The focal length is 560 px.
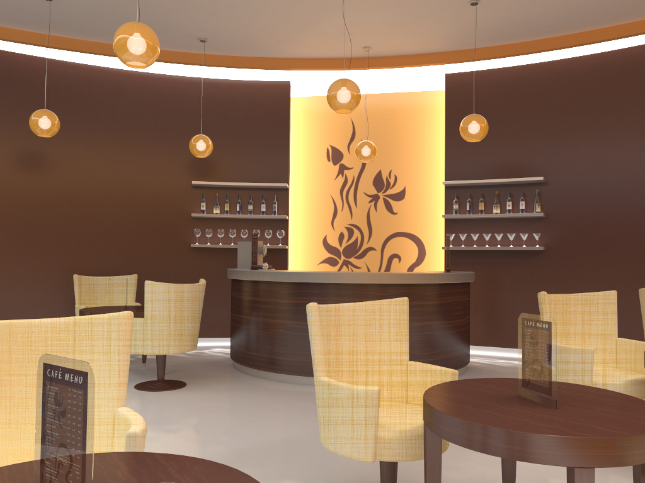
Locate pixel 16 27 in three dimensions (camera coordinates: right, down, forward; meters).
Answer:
(-3.72, -2.60, 6.78)

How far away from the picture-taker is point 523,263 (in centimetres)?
720

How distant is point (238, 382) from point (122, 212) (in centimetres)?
334

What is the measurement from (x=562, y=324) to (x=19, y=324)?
355 cm

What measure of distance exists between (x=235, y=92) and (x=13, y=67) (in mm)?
2822

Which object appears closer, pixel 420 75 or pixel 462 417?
pixel 462 417

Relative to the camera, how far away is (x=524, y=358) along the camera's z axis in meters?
2.22

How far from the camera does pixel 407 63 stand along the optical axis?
753 centimetres

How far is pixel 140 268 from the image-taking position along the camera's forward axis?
766 cm

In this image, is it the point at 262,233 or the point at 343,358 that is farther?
the point at 262,233

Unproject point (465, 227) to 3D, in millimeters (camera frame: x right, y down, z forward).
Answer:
(1926, -191, 7509)

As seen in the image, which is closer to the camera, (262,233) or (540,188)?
(540,188)

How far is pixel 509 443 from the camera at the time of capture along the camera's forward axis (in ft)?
5.86

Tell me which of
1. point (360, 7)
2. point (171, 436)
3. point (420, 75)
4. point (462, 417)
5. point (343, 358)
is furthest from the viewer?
point (420, 75)

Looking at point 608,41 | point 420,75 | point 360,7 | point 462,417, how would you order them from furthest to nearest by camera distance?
point 420,75
point 608,41
point 360,7
point 462,417

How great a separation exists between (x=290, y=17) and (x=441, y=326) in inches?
152

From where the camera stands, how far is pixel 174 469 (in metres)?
1.42

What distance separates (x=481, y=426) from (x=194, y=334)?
12.5ft

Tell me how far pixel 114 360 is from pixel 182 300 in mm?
3068

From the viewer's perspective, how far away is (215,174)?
26.1 ft

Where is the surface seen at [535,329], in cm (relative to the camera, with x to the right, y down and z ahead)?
(83, 34, 217)

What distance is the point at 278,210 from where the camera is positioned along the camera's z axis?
8.01m

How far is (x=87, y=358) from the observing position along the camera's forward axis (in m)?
2.08
